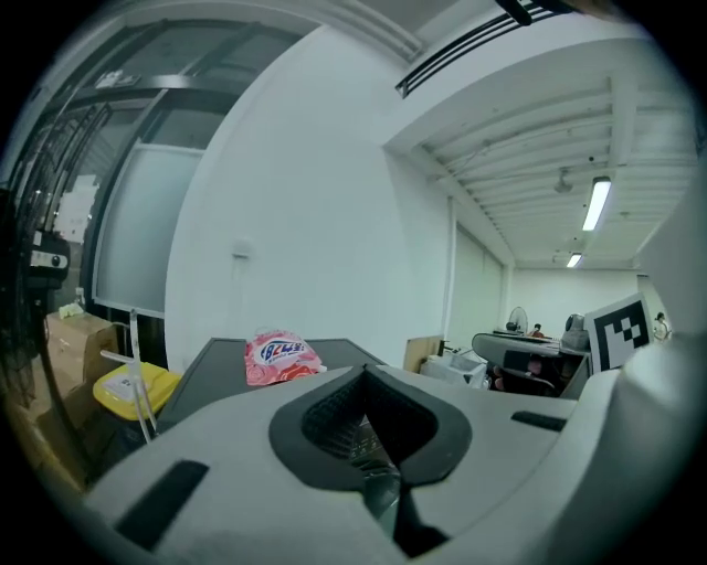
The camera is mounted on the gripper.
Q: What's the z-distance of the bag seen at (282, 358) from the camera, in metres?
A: Somewhere near 0.421 m.
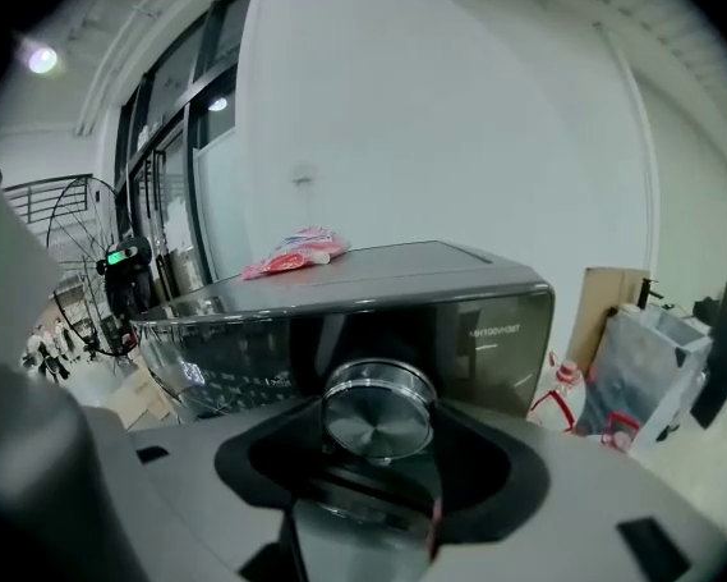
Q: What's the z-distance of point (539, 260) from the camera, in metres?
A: Somewhere near 0.677 m.
